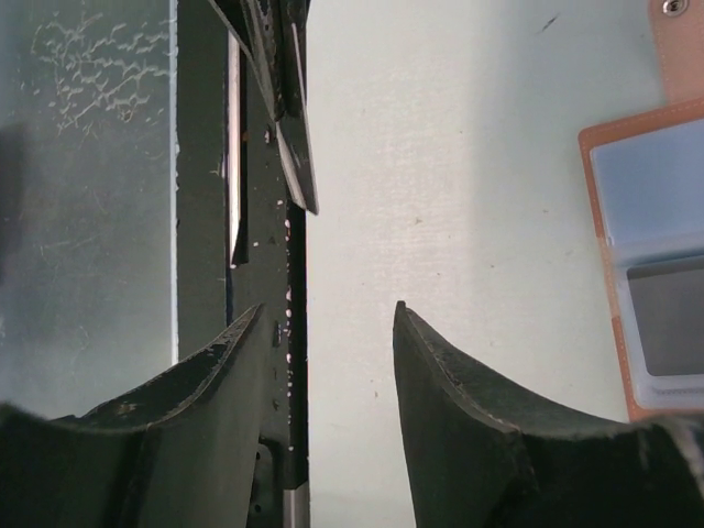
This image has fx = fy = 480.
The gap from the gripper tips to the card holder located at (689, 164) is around 20 centimeters.
